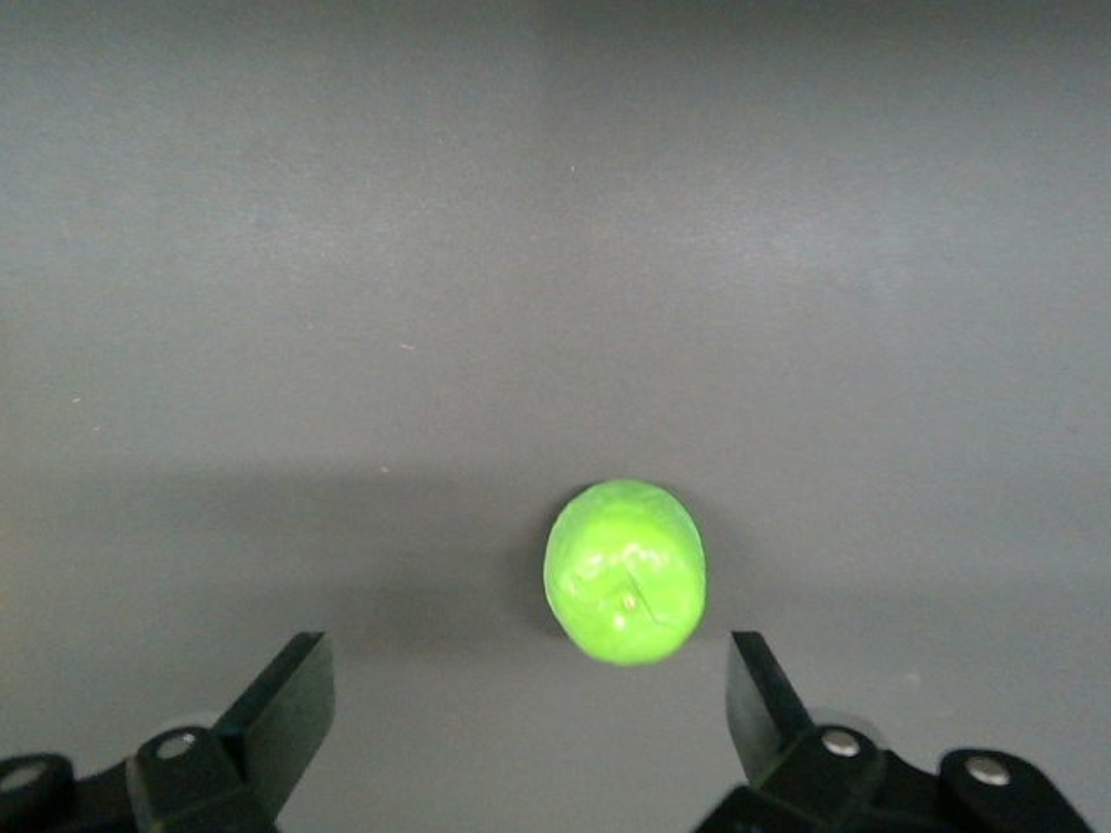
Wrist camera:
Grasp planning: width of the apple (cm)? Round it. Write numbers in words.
seven centimetres
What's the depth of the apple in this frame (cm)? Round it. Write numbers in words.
twenty-six centimetres
